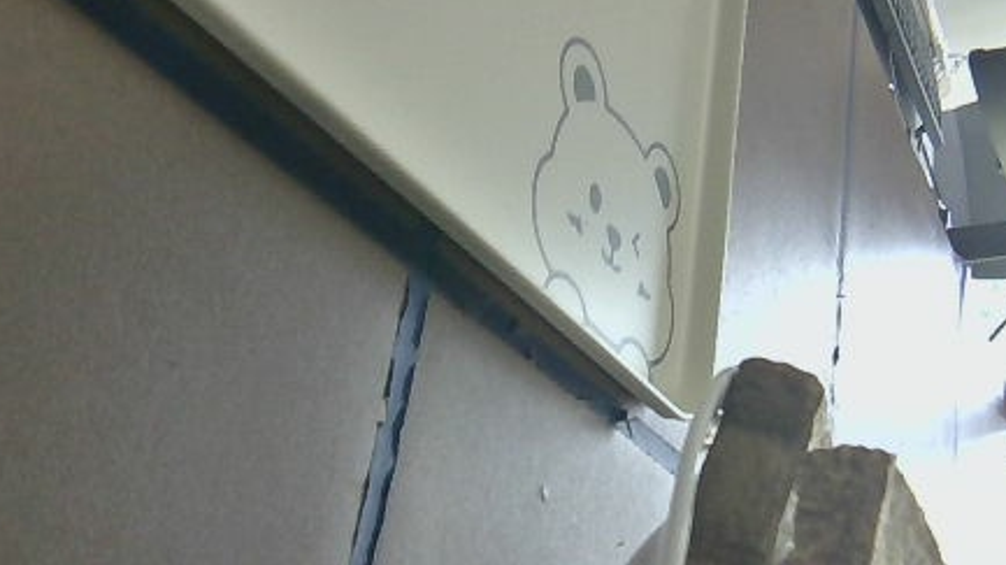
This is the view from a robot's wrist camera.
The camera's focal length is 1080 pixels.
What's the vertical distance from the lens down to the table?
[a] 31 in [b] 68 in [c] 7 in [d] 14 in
c
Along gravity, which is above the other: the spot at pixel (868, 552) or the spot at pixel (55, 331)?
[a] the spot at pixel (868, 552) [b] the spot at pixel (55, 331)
a
